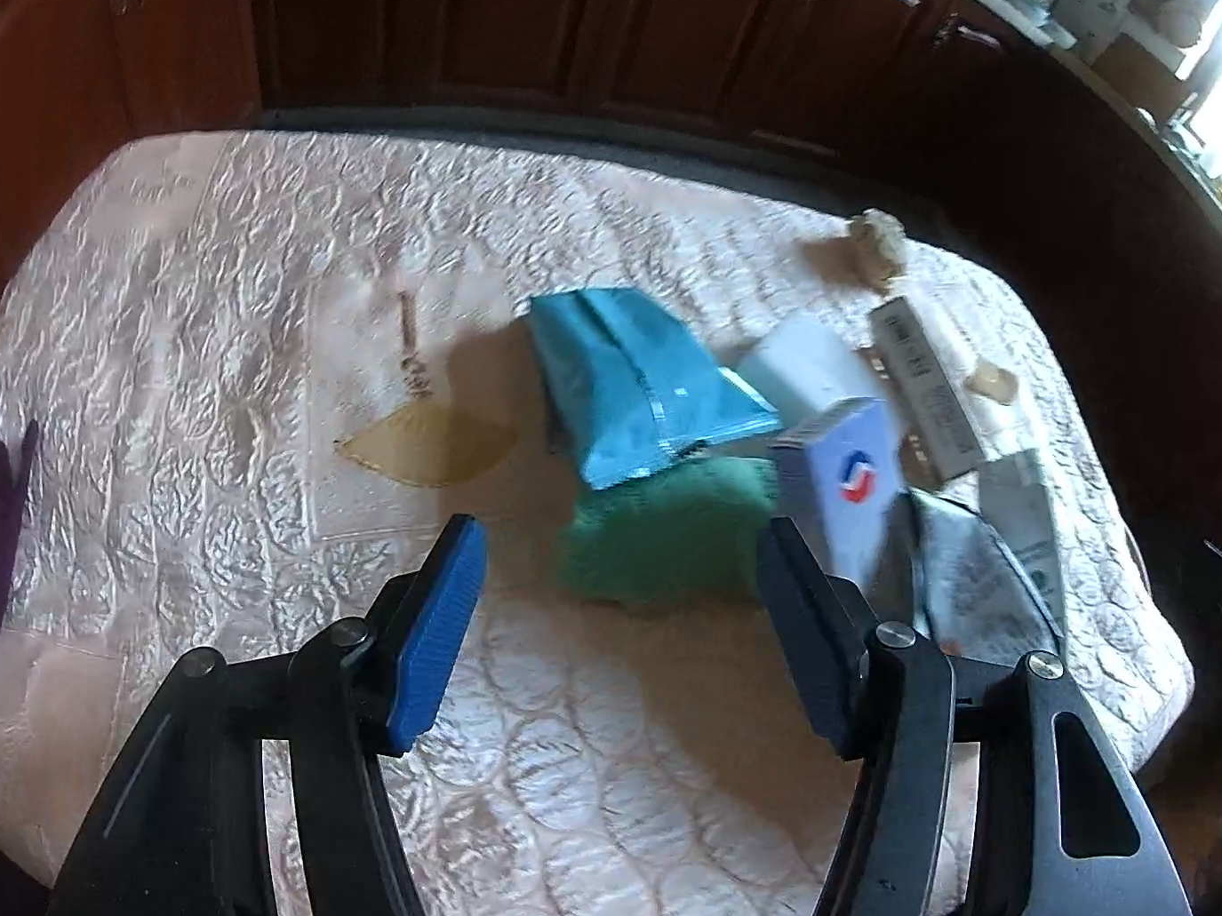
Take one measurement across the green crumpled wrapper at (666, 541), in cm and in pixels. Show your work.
True span ~ 5.2 cm
Opposite edges: (666, 469), (666, 608)
Span in pixels = 608 - 469 = 139 px
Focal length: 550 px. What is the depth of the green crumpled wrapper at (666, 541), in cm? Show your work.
Depth = focal length * true span / span in pixels = 550 * 5.2 / 139 = 20.6 cm
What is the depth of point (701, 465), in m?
0.206
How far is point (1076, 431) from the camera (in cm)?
33.9
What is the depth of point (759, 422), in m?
0.216
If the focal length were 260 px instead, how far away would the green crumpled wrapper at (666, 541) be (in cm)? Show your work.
Depth = focal length * true span / span in pixels = 260 * 5.2 / 139 = 9.7 cm
